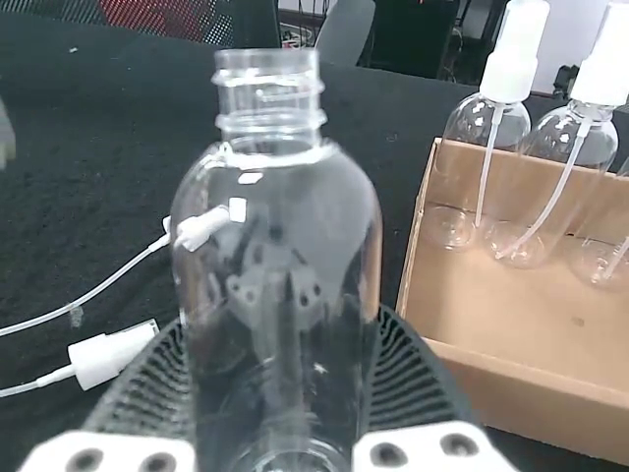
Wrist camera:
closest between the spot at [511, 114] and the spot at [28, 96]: The spot at [511, 114]
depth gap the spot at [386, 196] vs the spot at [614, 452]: 9.4 cm
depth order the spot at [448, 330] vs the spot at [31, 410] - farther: The spot at [448, 330]
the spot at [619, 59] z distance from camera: 20.9 cm
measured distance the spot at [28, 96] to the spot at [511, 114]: 36.3 cm
